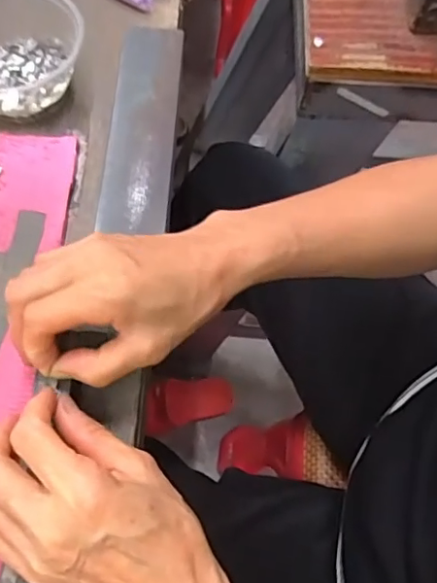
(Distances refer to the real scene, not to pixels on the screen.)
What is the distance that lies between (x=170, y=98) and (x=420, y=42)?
0.832 ft

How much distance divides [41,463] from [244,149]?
436mm

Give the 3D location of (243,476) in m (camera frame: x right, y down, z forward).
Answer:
(0.022, 0.187, 0.559)

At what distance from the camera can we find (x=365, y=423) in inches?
22.00

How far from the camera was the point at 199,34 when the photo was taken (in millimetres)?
1609

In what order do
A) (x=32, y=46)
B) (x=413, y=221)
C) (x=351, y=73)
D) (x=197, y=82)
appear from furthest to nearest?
(x=197, y=82), (x=351, y=73), (x=32, y=46), (x=413, y=221)

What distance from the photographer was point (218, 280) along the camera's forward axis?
11.95 inches

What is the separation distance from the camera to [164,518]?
25.9cm

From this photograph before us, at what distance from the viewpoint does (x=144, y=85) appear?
1.440 feet

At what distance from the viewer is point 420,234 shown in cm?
35.6

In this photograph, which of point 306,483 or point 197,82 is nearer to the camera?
point 306,483

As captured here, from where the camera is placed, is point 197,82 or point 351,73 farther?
point 197,82

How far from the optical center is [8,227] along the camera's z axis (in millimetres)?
372

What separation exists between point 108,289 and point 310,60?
35.6 cm

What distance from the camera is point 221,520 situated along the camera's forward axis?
0.472 m

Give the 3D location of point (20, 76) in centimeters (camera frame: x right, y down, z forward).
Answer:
(-15.7, -16.8, 43.0)

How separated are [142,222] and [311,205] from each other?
11.8 cm

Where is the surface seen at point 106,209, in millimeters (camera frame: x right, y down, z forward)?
(-81, -57, 391)

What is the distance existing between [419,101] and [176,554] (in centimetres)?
47.5

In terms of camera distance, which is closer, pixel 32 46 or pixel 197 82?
pixel 32 46

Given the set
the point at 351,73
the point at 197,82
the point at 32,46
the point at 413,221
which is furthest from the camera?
the point at 197,82

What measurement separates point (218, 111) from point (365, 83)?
0.446 meters

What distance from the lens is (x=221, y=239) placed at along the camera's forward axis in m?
0.314
